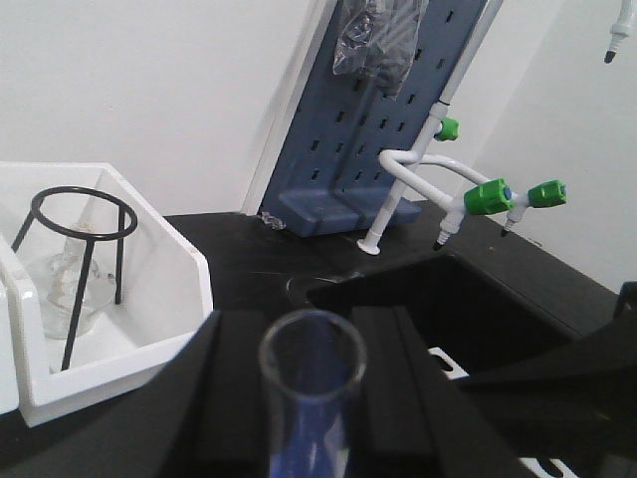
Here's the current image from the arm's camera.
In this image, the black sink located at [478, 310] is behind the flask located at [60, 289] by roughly 58.3 cm.
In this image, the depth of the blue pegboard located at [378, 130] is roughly 92.5 cm.
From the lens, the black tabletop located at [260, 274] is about 67.1 cm away.
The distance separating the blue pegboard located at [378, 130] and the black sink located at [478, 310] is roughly 41.3 cm.
